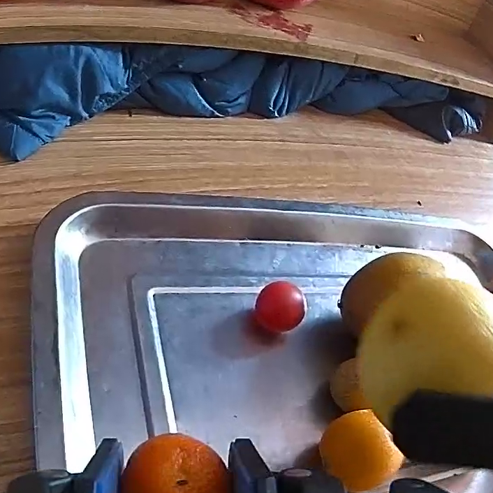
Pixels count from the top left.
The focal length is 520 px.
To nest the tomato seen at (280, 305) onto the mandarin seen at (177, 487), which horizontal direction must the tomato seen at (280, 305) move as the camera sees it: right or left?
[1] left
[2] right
[1] left
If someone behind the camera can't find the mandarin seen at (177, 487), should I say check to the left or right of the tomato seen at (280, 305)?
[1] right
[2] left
[2] left
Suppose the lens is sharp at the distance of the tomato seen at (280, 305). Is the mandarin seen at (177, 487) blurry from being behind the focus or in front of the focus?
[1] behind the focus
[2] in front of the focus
[2] in front of the focus
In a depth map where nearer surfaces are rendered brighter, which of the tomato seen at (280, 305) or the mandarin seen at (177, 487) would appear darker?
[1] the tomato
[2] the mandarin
[1] the tomato
